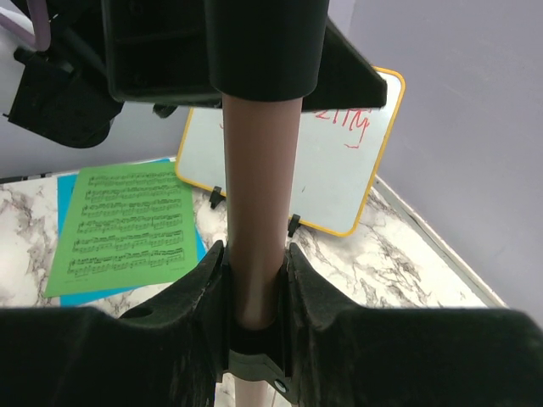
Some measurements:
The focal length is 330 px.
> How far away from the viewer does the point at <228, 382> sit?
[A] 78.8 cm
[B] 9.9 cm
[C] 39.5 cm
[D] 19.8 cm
C
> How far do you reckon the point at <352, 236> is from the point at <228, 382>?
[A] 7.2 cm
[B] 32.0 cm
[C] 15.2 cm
B
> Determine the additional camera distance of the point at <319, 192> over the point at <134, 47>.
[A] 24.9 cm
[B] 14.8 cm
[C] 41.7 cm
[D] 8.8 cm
C
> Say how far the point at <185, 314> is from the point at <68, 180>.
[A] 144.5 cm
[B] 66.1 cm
B
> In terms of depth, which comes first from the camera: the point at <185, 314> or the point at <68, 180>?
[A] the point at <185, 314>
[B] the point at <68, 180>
A
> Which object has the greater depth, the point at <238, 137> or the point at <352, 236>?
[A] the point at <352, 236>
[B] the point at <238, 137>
A
